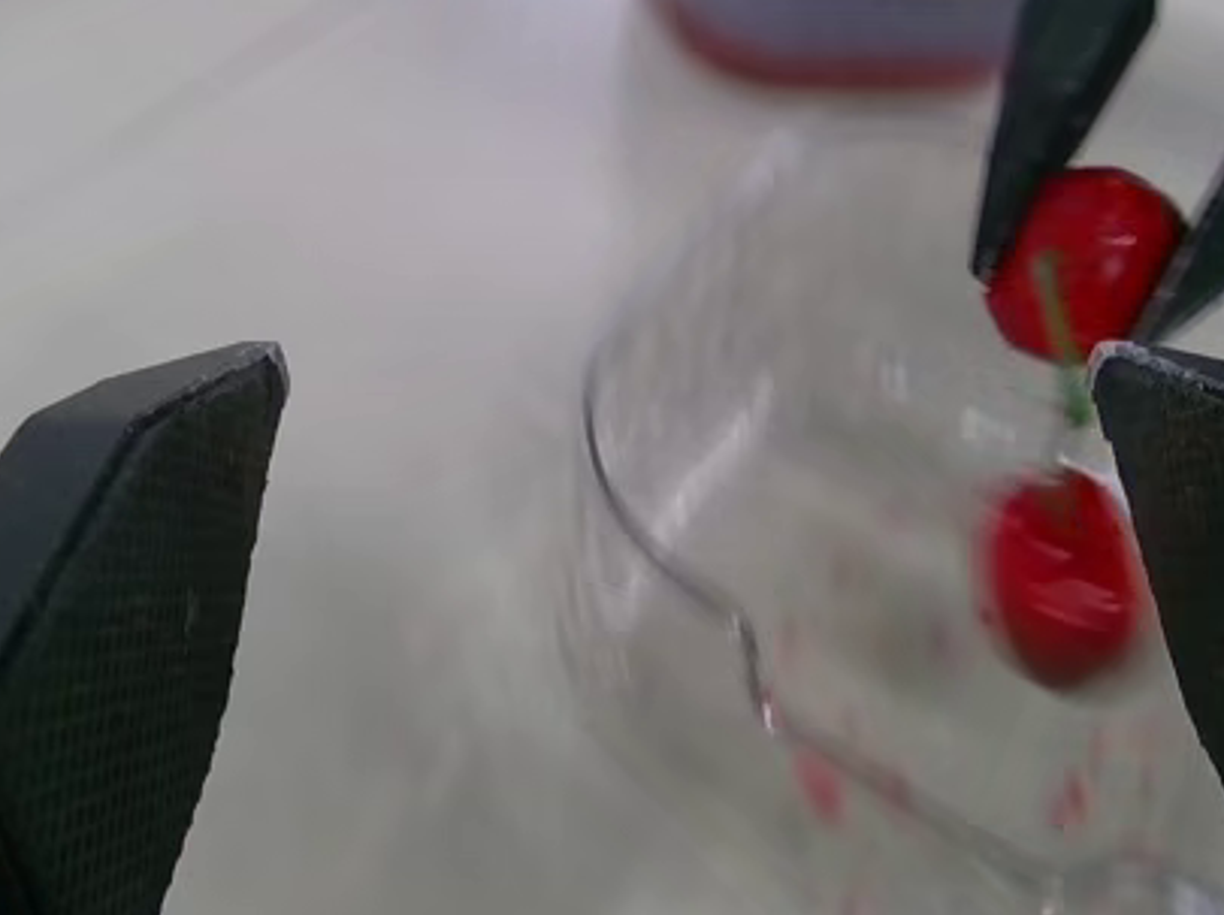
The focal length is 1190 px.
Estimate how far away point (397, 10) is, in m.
0.44
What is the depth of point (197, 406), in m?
0.08
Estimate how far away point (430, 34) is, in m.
0.43
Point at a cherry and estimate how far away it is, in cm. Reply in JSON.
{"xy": [1107, 234], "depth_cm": 15.1}
